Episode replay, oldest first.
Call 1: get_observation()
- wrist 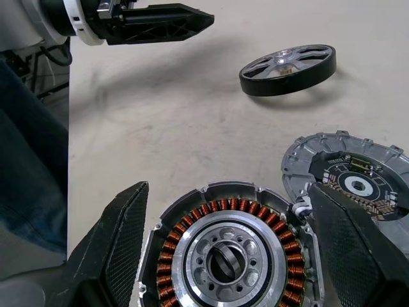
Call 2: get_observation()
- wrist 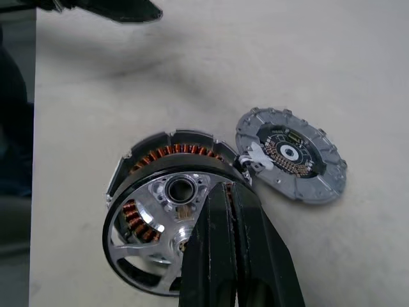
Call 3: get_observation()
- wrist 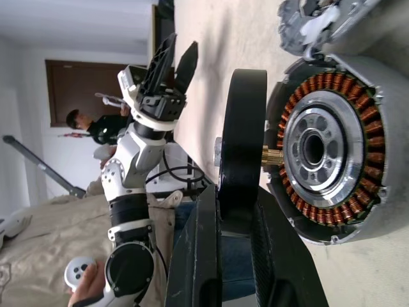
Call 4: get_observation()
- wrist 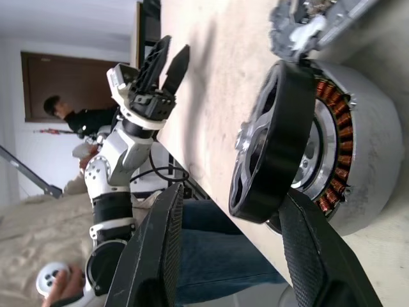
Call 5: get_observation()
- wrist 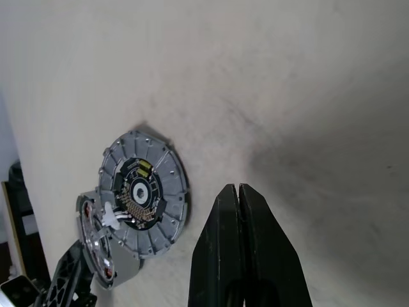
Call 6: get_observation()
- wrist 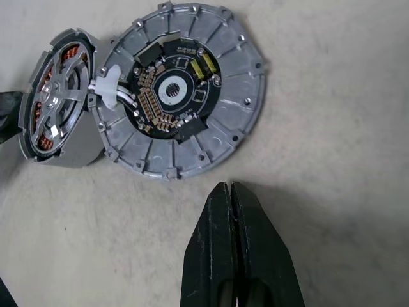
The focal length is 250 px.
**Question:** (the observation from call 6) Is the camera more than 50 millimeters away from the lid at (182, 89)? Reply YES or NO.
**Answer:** YES

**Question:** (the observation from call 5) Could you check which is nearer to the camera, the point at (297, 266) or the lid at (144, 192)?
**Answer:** I'd say the point at (297, 266).

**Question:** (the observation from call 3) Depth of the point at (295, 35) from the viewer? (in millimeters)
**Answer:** Depth: 152 millimeters.

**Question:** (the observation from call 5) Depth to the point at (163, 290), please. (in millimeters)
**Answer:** Estimated at 192 millimeters.

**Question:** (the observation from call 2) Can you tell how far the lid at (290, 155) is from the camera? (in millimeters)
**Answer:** 184 millimeters.

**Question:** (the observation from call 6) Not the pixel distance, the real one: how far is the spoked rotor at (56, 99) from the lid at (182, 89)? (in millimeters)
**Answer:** Approximately 89 millimeters.

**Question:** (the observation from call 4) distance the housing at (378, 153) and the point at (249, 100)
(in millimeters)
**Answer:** Around 145 millimeters.

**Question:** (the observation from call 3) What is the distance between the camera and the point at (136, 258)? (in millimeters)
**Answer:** Somewhere near 345 millimeters.

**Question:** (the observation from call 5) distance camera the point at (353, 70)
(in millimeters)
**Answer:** Estimated at 82 millimeters.

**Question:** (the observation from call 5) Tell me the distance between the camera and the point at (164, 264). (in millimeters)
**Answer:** Maybe 187 millimeters.

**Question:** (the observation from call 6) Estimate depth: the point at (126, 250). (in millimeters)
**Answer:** That's 134 millimeters.

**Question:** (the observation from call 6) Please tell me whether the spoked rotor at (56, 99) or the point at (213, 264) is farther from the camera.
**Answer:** The spoked rotor at (56, 99) sits farther back.

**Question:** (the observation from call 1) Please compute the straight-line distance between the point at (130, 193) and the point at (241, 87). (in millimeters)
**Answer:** About 166 millimeters, straight-line.

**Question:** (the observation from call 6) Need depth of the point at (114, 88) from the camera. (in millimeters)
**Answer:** Close to 128 millimeters.

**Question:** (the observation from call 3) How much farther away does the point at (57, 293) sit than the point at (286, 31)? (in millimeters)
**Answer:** The gap is 389 millimeters.

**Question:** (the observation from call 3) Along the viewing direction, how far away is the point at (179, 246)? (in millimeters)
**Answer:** That's 68 millimeters.

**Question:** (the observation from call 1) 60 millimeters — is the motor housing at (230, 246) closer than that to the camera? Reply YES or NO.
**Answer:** NO

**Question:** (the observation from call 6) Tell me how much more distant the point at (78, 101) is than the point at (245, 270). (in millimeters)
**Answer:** Around 82 millimeters, I think.

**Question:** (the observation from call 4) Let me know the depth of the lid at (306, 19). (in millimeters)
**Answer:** It's about 127 millimeters away.

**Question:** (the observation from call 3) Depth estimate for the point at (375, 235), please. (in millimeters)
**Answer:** The point at (375, 235) sits about 122 millimeters away.

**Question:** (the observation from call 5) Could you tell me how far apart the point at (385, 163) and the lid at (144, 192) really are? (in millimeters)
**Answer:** Straight line: 138 millimeters.

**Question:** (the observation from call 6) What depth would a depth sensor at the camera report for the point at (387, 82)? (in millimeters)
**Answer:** Depth: 89 millimeters.

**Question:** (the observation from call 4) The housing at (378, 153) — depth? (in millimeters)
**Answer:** About 100 millimeters from the camera.

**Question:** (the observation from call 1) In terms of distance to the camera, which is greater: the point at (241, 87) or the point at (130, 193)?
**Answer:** The point at (241, 87).

